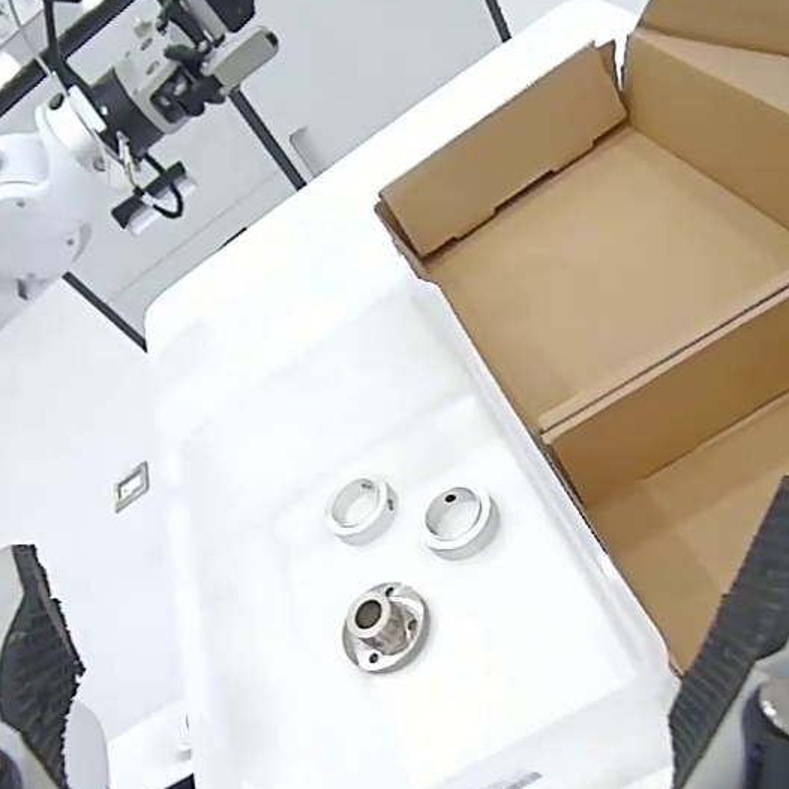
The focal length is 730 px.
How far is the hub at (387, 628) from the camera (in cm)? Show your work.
True size ~ 4.9 cm
Opposite edges: (342, 628), (428, 628)
Size in pixels = 428 - 342 = 86 px
Distance from the camera = focal length * true size / size in pixels = 730 * 4.9 / 86 = 41.6 cm
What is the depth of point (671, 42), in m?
0.52
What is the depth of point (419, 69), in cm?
102.5
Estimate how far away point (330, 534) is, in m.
0.50
